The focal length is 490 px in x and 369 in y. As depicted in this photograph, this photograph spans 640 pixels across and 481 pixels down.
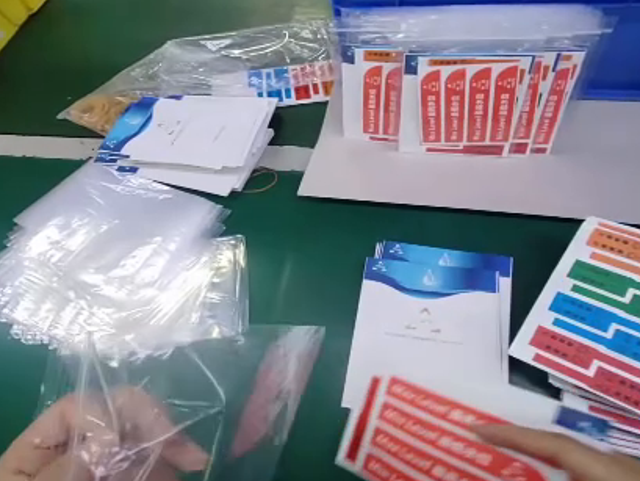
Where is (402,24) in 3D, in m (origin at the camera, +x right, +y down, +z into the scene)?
(0.068, -0.231, 0.370)

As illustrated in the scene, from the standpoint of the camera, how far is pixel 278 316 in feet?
1.343

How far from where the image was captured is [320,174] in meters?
0.466

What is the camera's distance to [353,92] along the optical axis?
433mm

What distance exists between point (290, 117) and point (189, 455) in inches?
16.02

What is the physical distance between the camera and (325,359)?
38.8 cm

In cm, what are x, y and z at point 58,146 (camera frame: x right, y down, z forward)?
(-30.6, -14.4, 53.8)

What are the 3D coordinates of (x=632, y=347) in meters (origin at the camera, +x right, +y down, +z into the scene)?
(0.188, 0.082, 0.335)

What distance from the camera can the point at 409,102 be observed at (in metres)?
0.412

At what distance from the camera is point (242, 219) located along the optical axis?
0.457 m

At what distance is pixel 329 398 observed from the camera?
376mm

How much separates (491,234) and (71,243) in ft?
1.245

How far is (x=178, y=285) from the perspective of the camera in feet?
1.416

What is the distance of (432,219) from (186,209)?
22.7 cm

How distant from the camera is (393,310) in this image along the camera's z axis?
39.4cm
